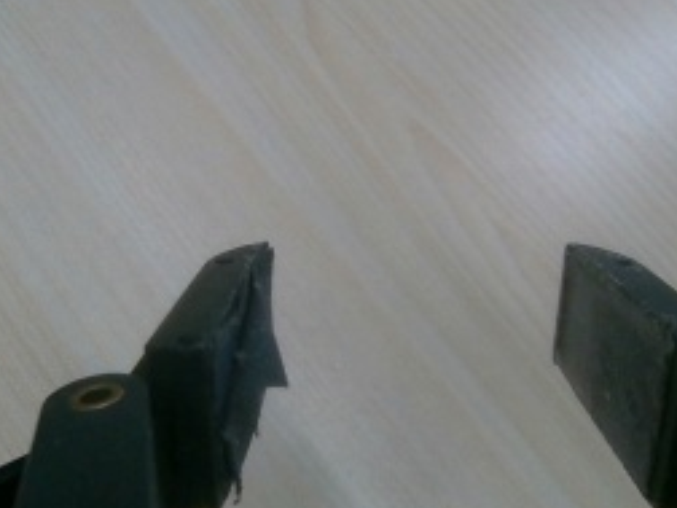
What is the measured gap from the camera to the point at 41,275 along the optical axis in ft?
0.550

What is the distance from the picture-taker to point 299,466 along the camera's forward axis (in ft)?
0.542

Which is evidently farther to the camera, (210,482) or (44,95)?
(44,95)

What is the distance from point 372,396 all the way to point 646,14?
28.6cm

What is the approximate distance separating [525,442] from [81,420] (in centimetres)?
15.9

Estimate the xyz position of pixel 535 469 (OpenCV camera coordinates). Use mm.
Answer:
(63, 69, 185)

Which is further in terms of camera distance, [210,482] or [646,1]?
[646,1]

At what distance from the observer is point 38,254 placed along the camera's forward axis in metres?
0.170

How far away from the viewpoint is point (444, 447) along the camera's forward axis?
7.07 inches

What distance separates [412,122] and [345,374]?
0.357 feet

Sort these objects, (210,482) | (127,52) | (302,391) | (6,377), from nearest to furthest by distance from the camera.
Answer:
(210,482)
(6,377)
(302,391)
(127,52)

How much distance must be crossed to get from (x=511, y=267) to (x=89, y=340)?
0.476 ft

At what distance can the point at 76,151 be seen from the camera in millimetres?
187

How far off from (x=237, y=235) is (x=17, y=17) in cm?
10.8

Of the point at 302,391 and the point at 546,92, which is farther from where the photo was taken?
the point at 546,92

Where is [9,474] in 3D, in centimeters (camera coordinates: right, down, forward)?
(-3.6, 2.4, 6.6)

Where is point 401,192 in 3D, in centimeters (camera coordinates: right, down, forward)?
(2.4, -2.3, 21.8)

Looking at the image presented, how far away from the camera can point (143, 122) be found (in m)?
0.199

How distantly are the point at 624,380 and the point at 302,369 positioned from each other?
110 millimetres

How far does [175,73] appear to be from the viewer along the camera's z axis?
0.692 feet

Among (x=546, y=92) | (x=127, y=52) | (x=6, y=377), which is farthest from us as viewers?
(x=546, y=92)

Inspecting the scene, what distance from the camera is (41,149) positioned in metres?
0.184

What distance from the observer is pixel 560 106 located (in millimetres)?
267
